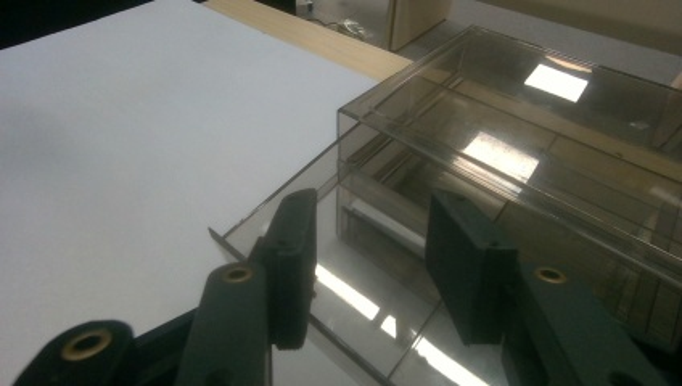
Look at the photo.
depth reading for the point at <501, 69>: 8.4 inches
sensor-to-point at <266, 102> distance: 13.5 inches
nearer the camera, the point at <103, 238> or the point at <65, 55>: the point at <103, 238>
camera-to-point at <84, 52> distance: 16.0 inches
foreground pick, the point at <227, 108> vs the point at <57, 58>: the point at <227, 108>
